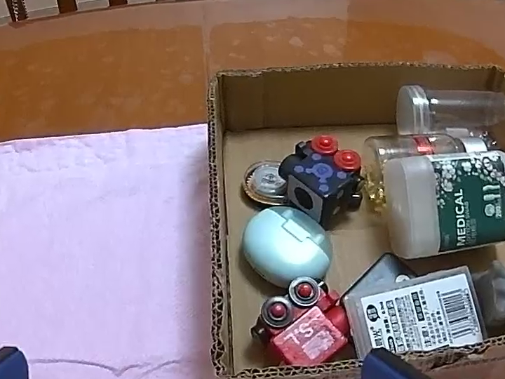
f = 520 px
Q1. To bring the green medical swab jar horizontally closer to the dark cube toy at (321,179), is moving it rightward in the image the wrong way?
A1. Yes

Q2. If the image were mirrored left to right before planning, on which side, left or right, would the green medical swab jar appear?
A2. Left

